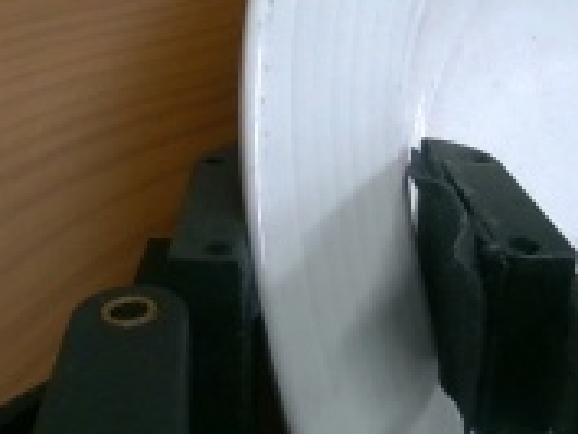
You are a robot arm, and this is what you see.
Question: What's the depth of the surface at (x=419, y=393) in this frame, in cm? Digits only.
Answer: 8.2

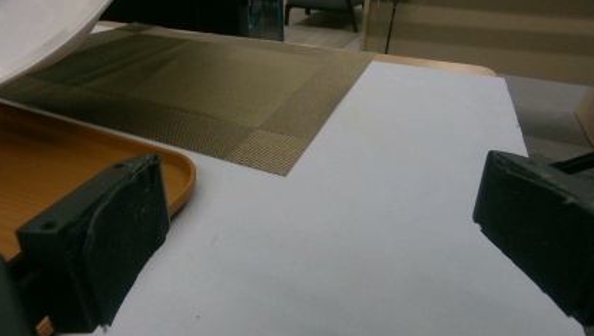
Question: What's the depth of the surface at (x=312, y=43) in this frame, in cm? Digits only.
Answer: 276.1

